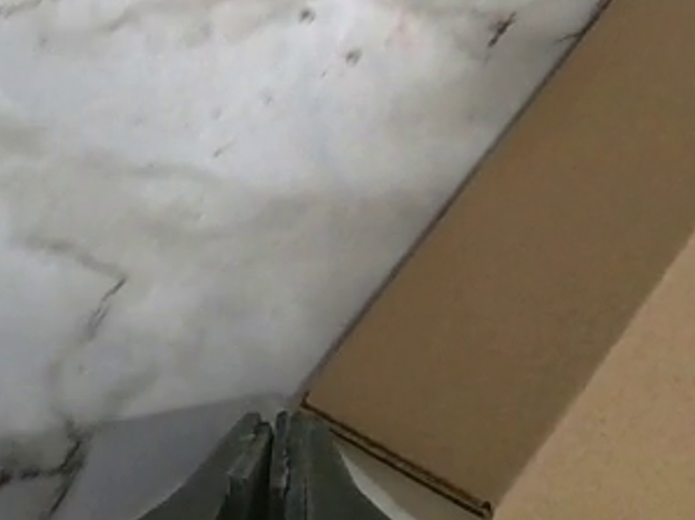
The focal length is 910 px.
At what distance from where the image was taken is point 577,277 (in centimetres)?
13.8

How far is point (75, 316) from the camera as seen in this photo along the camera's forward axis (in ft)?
0.444

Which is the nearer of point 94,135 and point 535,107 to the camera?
point 94,135

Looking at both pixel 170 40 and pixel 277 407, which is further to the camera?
pixel 277 407

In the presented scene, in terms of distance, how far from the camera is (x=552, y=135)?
0.165 metres

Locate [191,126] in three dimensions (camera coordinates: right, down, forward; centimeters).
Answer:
(-2.4, -2.0, 14.1)

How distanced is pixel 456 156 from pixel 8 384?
8.8 centimetres

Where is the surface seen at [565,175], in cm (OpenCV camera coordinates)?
(3.7, -1.4, 15.5)

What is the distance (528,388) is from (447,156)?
55 millimetres

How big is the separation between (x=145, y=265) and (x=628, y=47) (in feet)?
0.313

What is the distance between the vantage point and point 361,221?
16.1cm

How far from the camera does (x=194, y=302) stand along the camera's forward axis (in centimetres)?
14.6

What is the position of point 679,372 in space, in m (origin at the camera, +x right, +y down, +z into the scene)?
(0.048, 0.016, 0.132)

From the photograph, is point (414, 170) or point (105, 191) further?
point (414, 170)

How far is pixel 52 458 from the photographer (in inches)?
5.39

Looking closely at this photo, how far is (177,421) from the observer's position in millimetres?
148

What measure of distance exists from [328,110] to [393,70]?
0.015 metres

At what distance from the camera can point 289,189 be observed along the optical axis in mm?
152

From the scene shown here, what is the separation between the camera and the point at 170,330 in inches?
5.69

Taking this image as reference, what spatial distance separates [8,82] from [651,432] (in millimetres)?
103

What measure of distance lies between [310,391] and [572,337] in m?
0.049
